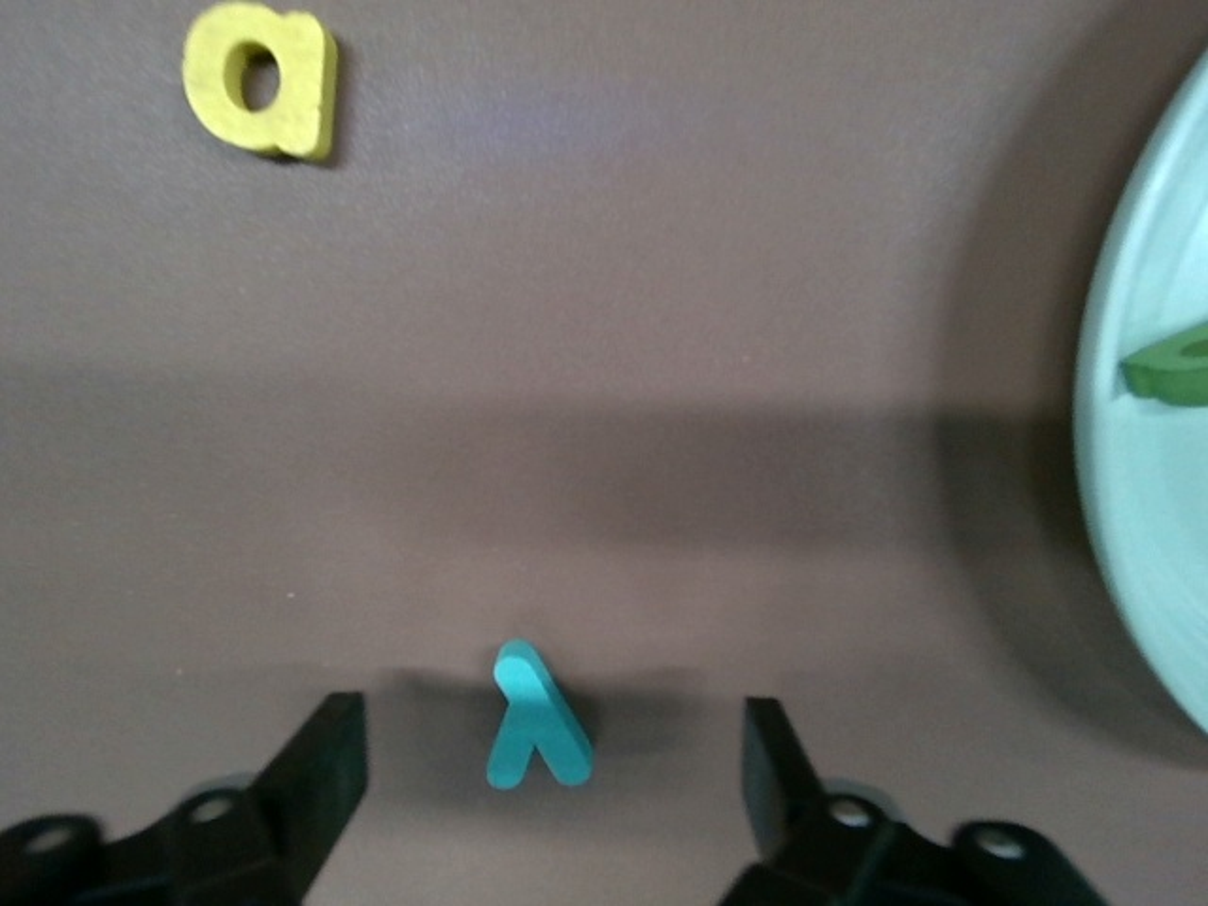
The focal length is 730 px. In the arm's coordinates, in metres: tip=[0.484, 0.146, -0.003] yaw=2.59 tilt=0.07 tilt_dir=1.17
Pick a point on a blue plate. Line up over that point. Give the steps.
Blue plate: pixel (1142, 448)
Going straight down, the gripper lands at: (560, 721)
Gap right in the picture ≈ 0.116 m
Gap up in the picture ≈ 0.063 m
Picture right, in the arm's axes = (cos(yaw), sin(yaw)) = (cos(2.59), sin(2.59)) = (-0.852, 0.524)
Picture up, in the arm's axes = (-sin(yaw), cos(yaw)) = (-0.524, -0.852)
Move = gap right × picture right + gap up × picture up = 0.116 × (-0.852, 0.524) + 0.063 × (-0.524, -0.852) = (-0.132, 0.007) m
New position = tip + move = (0.484, 0.146) + (-0.132, 0.007) = (0.352, 0.153) m
Length of the move = √((-0.132)² + 0.007²) = 0.132 m
Lined up before the move (within 0.02 m)? 0.132 ≥ 0.02, so no
